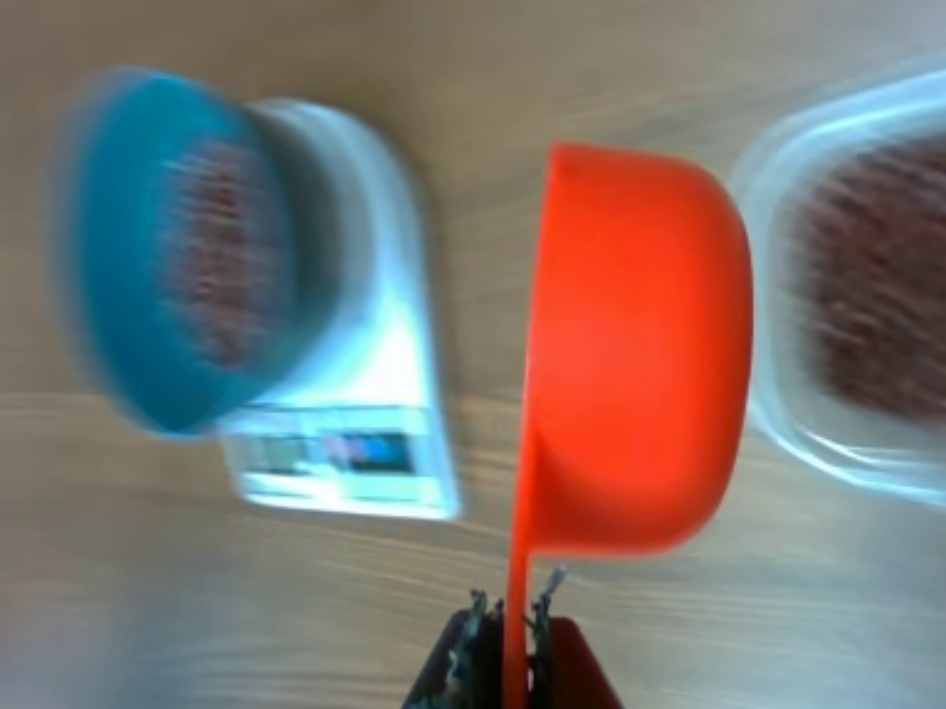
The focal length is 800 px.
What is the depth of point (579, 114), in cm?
35.3
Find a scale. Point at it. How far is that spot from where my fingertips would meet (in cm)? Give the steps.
Where the fingertips would meet: pixel (532, 656), depth: about 9.5 cm
Scale: pixel (334, 443), depth: about 43.6 cm
Forward = object depth - fingertip depth = 43.6 - 9.5 = 34.1 cm
Right of the fingertips: about -10.8 cm
Down from the fingertips: about 1.0 cm
Straight-line distance = sqrt(forward^2 + right^2 + down^2) = sqrt(34.1^2 + (-10.8)^2 + 1.0^2) = 35.8 cm
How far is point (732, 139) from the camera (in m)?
0.318
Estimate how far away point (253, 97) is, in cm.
46.5
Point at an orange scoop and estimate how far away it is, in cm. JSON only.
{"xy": [636, 379], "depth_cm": 9.7}
